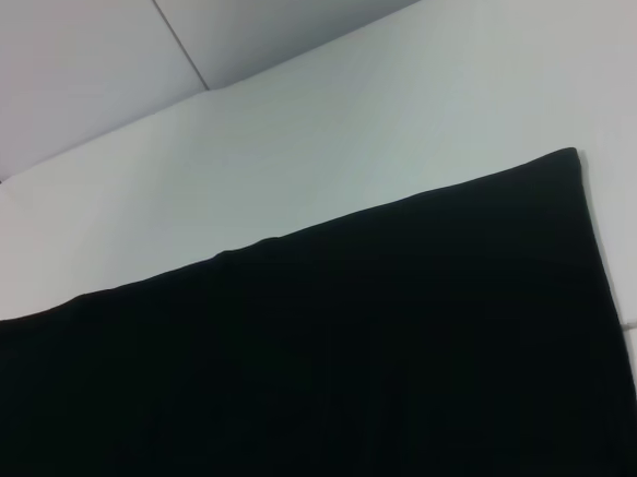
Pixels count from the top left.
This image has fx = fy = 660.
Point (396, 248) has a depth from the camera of four hundred thirty-four millimetres.
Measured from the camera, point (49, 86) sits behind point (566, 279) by six hundred twenty-one millimetres.
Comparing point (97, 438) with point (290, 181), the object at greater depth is point (290, 181).
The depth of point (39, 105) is nine hundred eighty-seven millimetres.
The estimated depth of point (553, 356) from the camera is three hundred ten millimetres.
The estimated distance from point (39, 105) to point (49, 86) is forty millimetres.
